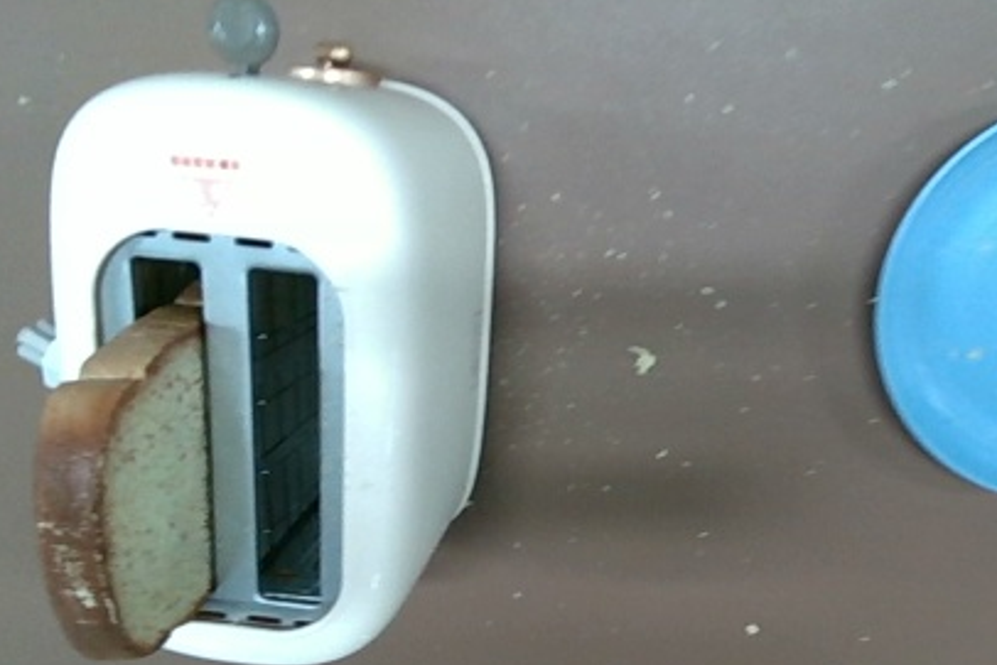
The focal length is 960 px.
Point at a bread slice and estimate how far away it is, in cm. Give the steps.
Pixel: (124, 435)
Edges: (115, 338), (130, 656)
Size in pixels = √((130 - 115)² + (656 - 338)²) = 318 px
Real size ≈ 10.3 cm
Distance from the camera = focal length · real size / size in pixels = 960 · 10.3 / 318 = 31.1 cm
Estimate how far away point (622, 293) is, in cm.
48.2
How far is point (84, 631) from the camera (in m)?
0.29
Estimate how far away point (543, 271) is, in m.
0.48
